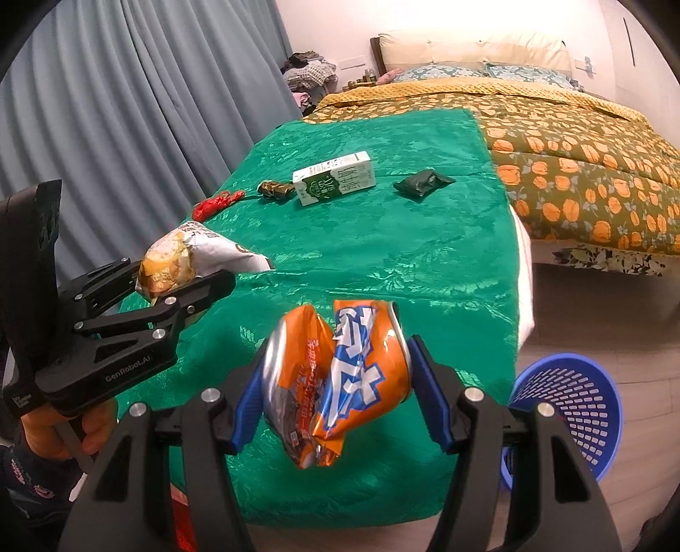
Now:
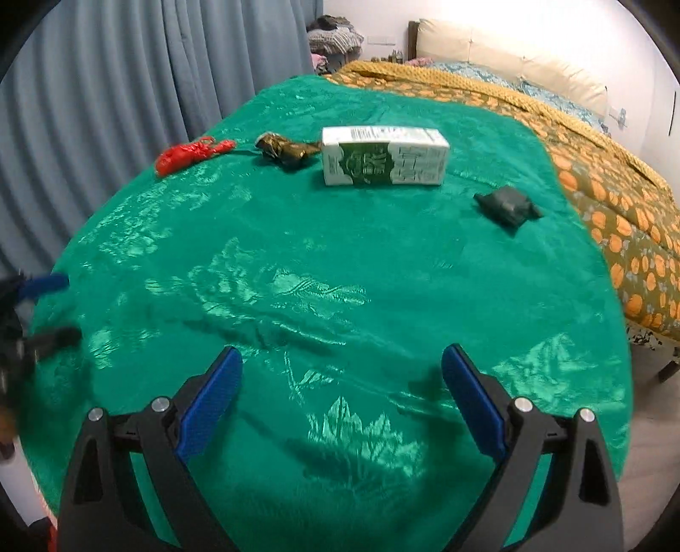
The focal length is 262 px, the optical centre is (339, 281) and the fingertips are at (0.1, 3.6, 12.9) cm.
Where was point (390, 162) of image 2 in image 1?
[335, 182]
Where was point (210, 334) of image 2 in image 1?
[245, 287]
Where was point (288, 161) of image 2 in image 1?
[279, 197]
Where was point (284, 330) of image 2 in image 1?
[279, 274]
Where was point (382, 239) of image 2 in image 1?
[332, 226]
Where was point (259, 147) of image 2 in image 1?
[260, 192]
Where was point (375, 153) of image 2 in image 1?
[325, 179]
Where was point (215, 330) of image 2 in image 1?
[247, 284]
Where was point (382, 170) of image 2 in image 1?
[333, 188]
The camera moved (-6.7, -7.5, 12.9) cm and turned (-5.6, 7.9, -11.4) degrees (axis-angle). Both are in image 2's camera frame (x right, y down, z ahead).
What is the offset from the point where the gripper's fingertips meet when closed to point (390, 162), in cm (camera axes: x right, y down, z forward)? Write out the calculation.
Match in image 1: (335, 182)
Lens distortion: small
With the camera's turn undone = (335, 182) rotated by (5.6, -7.9, 11.4) degrees = (321, 148)
Disparity in x = 321 - 390 = -69 px
Pixels from centre = 321 - 339 = -18 px
Depth = (focal length * move right - pixels from centre * move ahead) / disparity = (262 * (-6.7) - (-18) * 12.9) / (-69) = (-1755.4 - (-232.2)) / (-69) = -1523.2 / (-69) = 22.1 cm
Right of the camera ≈ 4.7 cm
Down from the camera ≈ -11.0 cm
From the fingertips = (right, down, depth) - fingertips = (4.7, -11.0, 22.1) - (0.1, 3.6, 12.9) = (4.6, -14.6, 9.2) cm
Between the fingers? no
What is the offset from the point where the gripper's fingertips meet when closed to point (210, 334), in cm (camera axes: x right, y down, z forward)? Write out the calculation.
Match in image 1: (245, 287)
Lens distortion: large, but it has little effect on this depth
With the camera's turn undone = (245, 287) rotated by (5.6, -7.9, 11.4) degrees = (205, 237)
Disparity in y = 237 - 334 = -97 px
Pixels from centre = 237 - 281 = -44 px
Depth = (focal length * move down - pixels from centre * move ahead) / disparity = (262 * (-7.5) - (-44) * 12.9) / (-97) = (-1965 - (-567.6)) / (-97) = -1397.4 / (-97) = 14.4 cm
Right of the camera ≈ -7.9 cm
Down from the camera ≈ 3.3 cm
From the fingertips = (right, down, depth) - fingertips = (-7.9, 3.3, 14.4) - (0.1, 3.6, 12.9) = (-8.0, -0.3, 1.5) cm
Between the fingers? no
